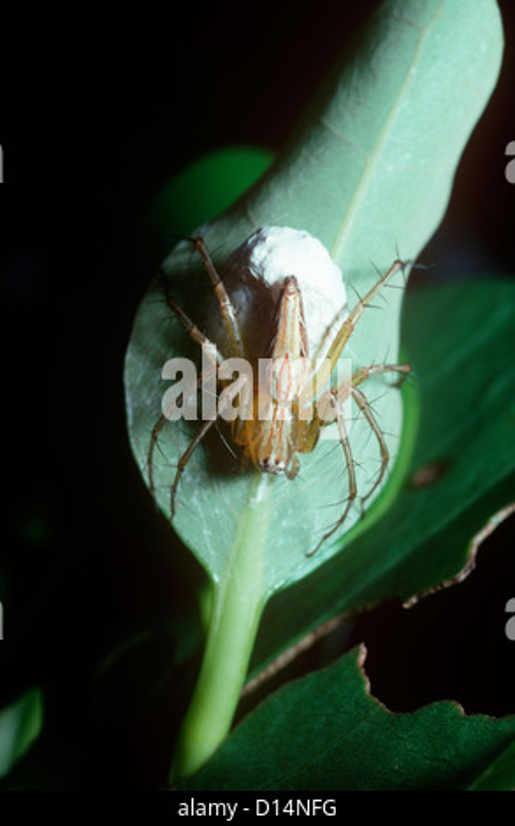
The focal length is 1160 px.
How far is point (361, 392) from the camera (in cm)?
5.6
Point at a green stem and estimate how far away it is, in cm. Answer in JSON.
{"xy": [225, 644], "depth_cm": 5.0}
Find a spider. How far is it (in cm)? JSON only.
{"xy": [285, 364], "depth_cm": 5.6}
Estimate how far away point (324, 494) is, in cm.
5.6
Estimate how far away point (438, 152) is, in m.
0.055
